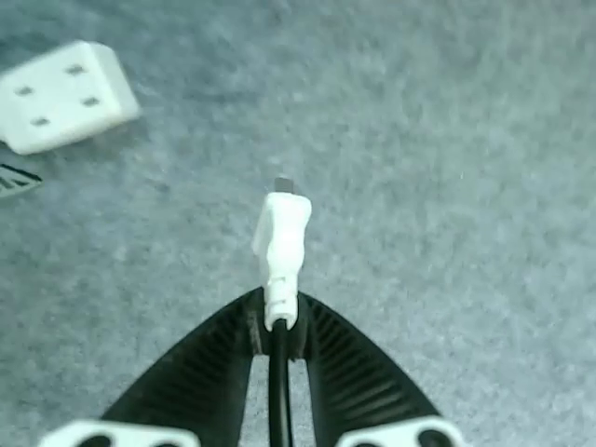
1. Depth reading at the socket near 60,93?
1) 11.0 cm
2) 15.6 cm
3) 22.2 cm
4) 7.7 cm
2) 15.6 cm
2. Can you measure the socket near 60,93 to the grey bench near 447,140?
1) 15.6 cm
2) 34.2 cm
1) 15.6 cm
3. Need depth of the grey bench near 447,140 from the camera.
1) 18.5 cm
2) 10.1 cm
1) 18.5 cm
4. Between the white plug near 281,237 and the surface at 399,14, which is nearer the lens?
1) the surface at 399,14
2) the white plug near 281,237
2) the white plug near 281,237
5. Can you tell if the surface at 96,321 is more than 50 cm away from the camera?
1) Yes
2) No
2) No
